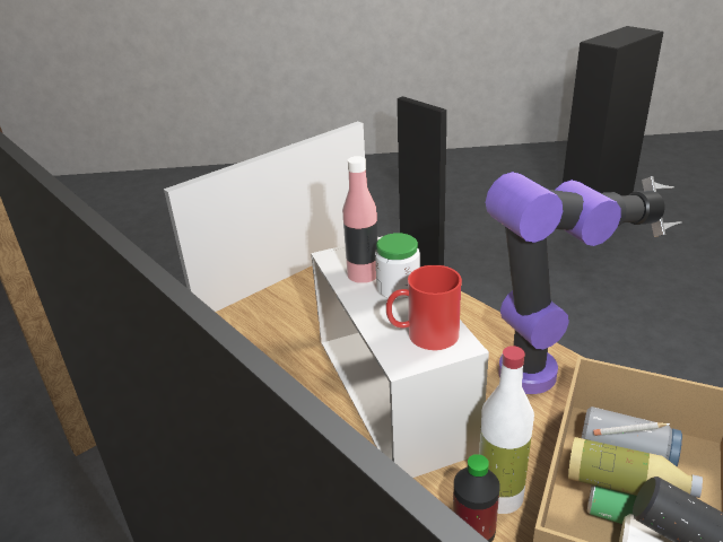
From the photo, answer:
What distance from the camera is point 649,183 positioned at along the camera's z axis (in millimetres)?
1237

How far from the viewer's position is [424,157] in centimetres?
254.6

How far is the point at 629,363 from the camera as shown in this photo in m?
2.483

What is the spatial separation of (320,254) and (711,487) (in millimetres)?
790

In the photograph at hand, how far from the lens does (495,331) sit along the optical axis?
143.9 cm

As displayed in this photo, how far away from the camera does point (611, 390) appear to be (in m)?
1.178

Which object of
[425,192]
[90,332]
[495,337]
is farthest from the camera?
[425,192]

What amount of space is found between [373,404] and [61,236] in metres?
0.640

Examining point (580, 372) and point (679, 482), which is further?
point (580, 372)

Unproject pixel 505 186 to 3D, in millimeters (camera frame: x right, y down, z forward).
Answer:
(235, -137, 1073)

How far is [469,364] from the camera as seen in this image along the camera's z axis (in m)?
1.027

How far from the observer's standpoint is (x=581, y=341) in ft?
8.538

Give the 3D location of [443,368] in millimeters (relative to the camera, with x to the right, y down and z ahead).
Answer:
(126, 150, 1011)

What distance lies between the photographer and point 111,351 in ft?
3.074

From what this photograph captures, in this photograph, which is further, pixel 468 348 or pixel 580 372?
pixel 580 372

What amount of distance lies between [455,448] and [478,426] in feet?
0.182

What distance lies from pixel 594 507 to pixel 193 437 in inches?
24.53
